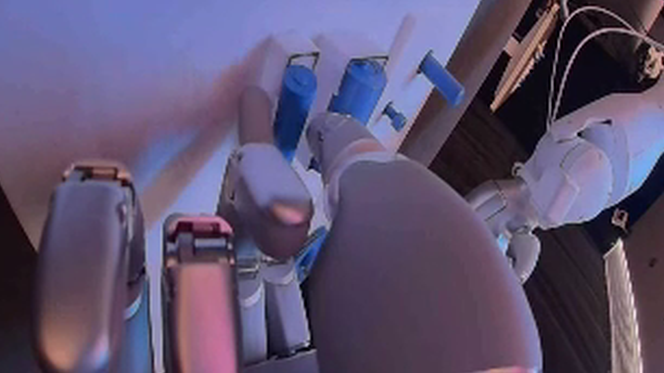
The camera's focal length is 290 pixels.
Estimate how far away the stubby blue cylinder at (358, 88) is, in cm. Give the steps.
Actual span ≈ 2.1 cm
Edges: (340, 80), (378, 97)
Span in pixels = √((378 - 340)² + (97 - 80)²) = 42 px
Depth = focal length · actual span / span in pixels = 290 · 2.1 / 42 = 14.5 cm
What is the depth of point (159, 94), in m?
0.097
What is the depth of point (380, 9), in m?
0.157
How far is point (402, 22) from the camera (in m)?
0.181
